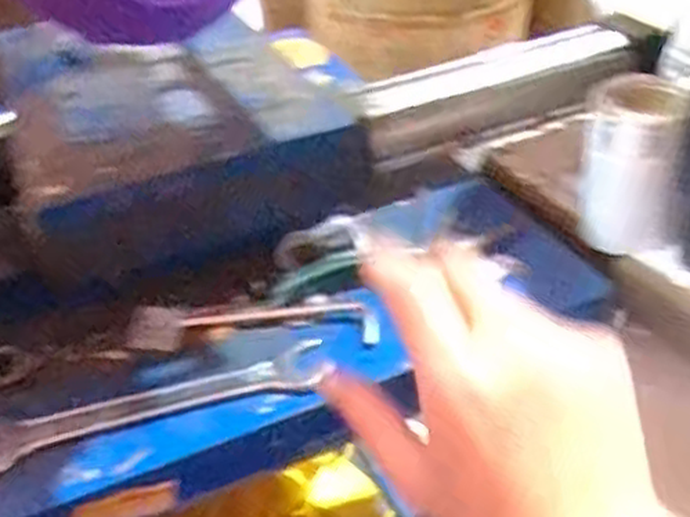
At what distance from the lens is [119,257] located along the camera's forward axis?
19.88 inches

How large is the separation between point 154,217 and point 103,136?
0.192ft

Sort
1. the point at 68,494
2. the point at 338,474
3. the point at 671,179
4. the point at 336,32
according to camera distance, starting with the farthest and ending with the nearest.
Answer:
the point at 336,32
the point at 338,474
the point at 671,179
the point at 68,494

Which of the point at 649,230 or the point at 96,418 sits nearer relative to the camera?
the point at 96,418

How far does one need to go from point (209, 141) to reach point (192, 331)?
12.4 cm

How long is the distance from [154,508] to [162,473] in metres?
0.022

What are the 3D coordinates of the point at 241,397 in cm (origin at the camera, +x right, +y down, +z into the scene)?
(-6.0, 8.1, 48.2)

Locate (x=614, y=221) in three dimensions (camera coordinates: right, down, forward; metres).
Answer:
(0.186, -0.025, 0.564)

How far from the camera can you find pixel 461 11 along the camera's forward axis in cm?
186.7

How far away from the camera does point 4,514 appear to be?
1.421ft

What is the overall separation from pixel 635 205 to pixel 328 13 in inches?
61.93

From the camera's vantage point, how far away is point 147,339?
0.534m

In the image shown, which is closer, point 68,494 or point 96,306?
point 68,494

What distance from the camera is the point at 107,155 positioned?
1.569ft

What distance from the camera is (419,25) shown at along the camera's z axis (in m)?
1.935

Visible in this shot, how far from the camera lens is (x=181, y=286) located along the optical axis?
531mm

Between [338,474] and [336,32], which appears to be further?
[336,32]

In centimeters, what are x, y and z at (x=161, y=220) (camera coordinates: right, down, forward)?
(-11.0, -2.3, 49.7)

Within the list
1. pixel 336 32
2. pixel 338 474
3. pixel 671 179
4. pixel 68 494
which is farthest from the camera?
pixel 336 32

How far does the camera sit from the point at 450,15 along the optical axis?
188.4 centimetres

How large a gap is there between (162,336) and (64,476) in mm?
114

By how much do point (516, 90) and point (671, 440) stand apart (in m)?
0.342

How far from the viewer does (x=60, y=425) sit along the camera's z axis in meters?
0.477
